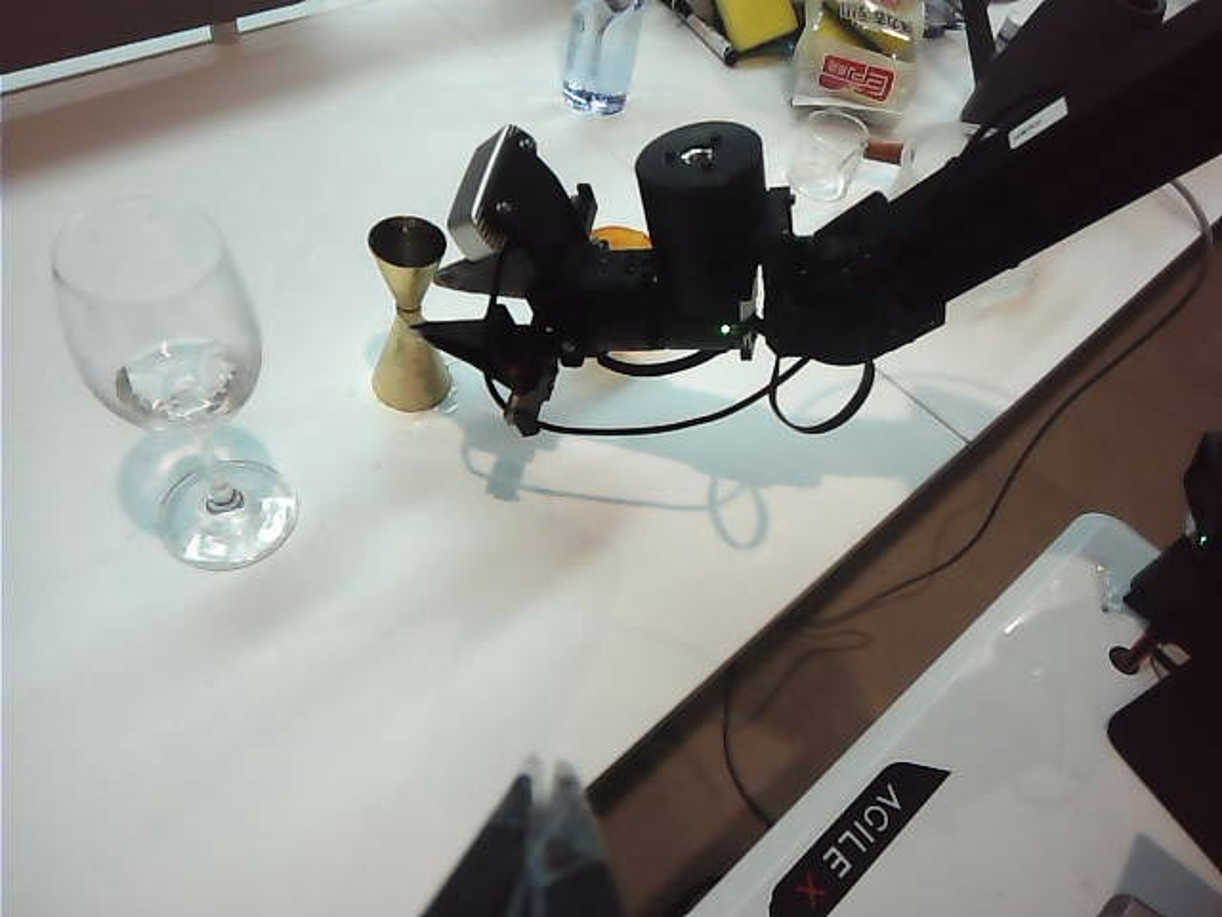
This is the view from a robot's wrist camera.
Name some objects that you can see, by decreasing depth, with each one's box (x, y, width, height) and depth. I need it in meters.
black marker pen: [663, 0, 76, 67]; 0.915 m
clear snack packet: [792, 0, 132, 117]; 0.827 m
clear plastic bottle: [563, 0, 80, 115]; 0.757 m
clear wine glass: [52, 199, 246, 370]; 0.360 m

